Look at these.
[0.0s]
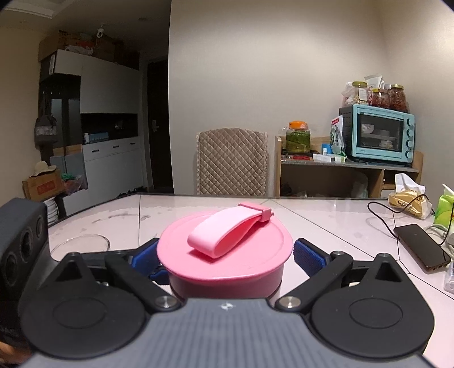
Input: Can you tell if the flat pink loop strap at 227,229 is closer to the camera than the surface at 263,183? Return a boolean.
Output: True
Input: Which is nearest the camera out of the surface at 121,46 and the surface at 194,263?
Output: The surface at 194,263.
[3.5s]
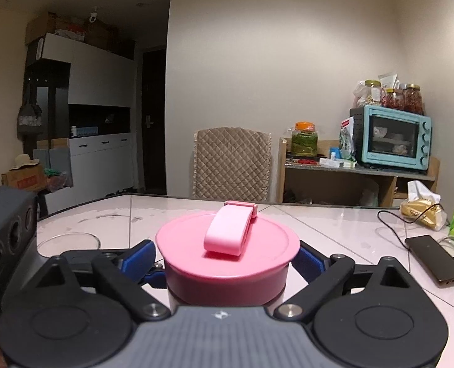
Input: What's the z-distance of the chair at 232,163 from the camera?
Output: 49.0 inches.
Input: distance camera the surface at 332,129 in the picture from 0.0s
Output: 42.0 inches.
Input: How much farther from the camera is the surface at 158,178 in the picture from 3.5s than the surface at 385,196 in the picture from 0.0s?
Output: 87.5 inches.
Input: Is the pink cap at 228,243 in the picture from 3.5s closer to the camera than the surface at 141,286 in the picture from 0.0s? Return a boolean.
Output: False
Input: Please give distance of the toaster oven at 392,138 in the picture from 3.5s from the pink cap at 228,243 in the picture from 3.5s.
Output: 47.6 inches.
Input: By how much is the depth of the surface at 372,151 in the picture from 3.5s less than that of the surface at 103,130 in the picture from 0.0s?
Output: 53.3 inches.
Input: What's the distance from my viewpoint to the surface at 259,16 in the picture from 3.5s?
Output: 45.5 inches.
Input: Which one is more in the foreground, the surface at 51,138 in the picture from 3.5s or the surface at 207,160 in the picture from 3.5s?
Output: The surface at 207,160 in the picture from 3.5s.
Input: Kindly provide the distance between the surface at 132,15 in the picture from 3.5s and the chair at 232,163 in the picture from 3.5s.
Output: 85.5 inches.
